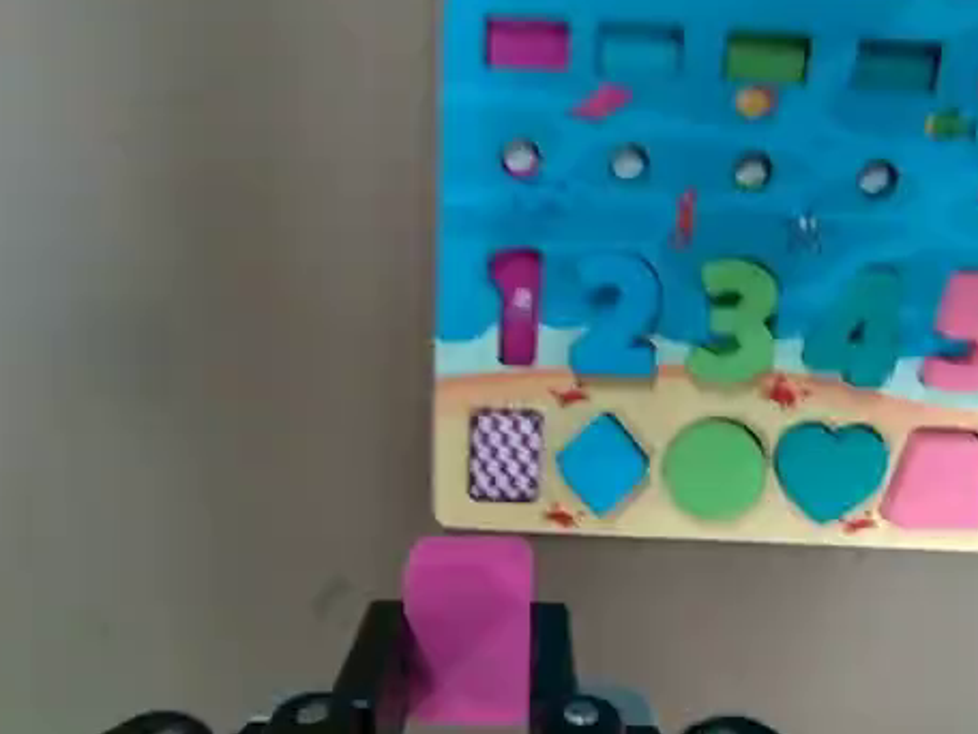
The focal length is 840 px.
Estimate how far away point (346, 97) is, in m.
0.25
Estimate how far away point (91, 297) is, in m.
0.27
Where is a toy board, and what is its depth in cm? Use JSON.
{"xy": [809, 262], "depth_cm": 25.8}
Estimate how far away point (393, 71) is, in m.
0.25
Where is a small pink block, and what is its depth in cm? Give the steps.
Pixel: (466, 584)
Edge pixels: (468, 537), (468, 724)
Size in the image = 724 - 537 = 187 px
True size ≈ 3.4 cm
Distance = focal length · true size / size in the image = 840 · 3.4 / 187 = 15.3 cm
